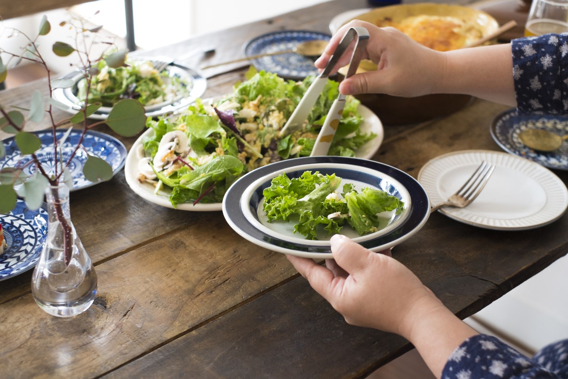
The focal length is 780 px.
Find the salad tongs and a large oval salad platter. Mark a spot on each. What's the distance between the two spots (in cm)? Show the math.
Salad tongs: pixel (319, 88), depth ≈ 99.8 cm
Large oval salad platter: pixel (236, 142), depth ≈ 95.8 cm
Offset in the image plane ≈ 12.6 cm
Depth offset = 99.8 - 95.8 = 4.0 cm
Straight-line distance = √(offset in the image plane² + depth offset²) = √(12.6² + 4.0²) = 13.2 cm
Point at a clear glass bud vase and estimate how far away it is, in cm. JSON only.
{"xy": [62, 263], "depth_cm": 75.9}
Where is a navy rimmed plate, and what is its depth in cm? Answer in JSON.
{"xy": [348, 173], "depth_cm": 86.8}
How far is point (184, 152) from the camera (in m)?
0.944
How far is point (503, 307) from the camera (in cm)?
138.2
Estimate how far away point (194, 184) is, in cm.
88.3
